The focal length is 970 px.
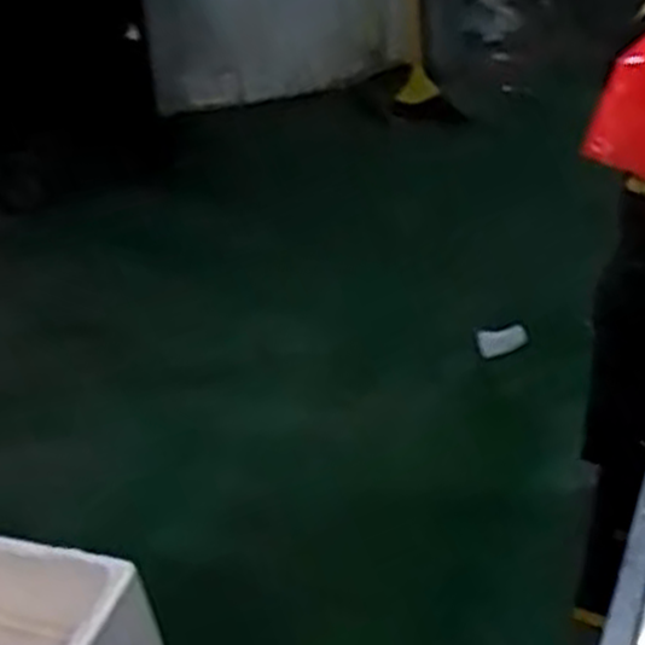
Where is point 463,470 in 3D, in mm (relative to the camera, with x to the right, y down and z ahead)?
(338, 356, 2283)

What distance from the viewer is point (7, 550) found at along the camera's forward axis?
1265 mm

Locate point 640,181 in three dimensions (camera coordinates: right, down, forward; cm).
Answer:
(37.1, -16.1, 112.8)

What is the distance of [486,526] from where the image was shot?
1.777 m

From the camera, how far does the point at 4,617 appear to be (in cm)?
134.2

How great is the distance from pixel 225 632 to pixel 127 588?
3.072 ft

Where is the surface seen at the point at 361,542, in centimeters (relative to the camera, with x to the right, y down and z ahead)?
(8.0, 45.5, 195.7)

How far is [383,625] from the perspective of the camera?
175.8 cm

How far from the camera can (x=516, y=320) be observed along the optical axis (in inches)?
88.93

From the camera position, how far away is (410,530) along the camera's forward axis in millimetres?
1925

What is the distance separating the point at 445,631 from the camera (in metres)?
1.679

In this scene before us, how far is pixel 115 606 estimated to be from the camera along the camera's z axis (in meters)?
1.134

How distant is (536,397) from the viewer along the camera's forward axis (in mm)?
2159
